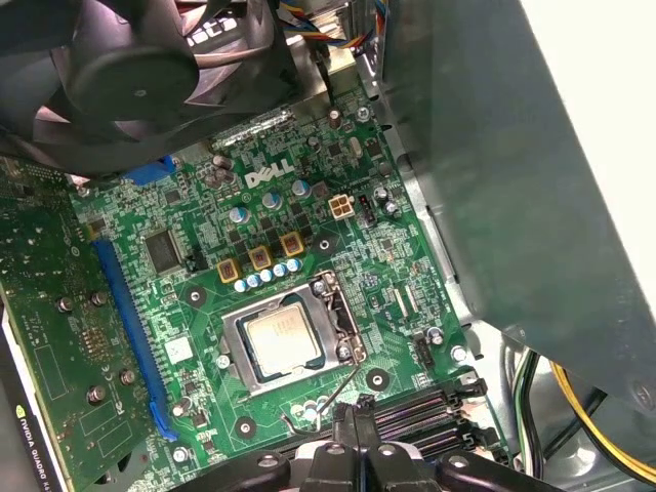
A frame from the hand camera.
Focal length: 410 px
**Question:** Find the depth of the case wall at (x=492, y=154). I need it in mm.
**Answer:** 105 mm.

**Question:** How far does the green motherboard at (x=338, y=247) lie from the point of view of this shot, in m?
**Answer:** 0.21 m.

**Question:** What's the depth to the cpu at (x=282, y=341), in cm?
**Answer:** 21 cm.

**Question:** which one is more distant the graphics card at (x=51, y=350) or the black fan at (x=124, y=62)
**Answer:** The graphics card.

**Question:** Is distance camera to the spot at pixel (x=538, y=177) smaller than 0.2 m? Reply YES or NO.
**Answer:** YES.

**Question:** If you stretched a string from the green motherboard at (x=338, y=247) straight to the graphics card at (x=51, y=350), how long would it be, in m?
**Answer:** 0.13 m.

